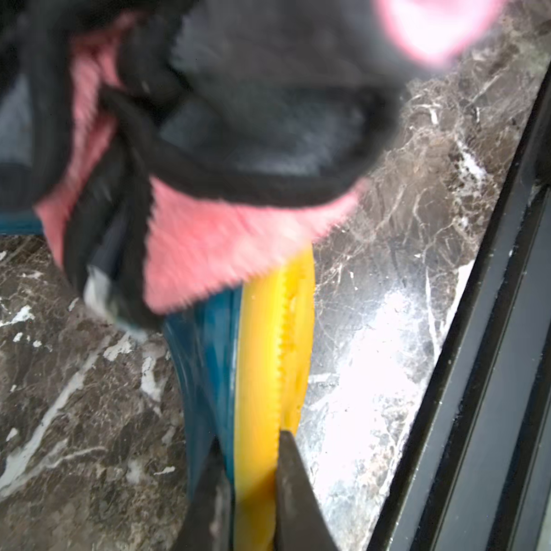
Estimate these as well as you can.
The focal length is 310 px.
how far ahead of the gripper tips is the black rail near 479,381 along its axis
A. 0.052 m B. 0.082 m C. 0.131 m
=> A. 0.052 m
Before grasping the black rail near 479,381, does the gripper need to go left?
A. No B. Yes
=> A. No
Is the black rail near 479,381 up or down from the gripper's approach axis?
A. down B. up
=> A. down
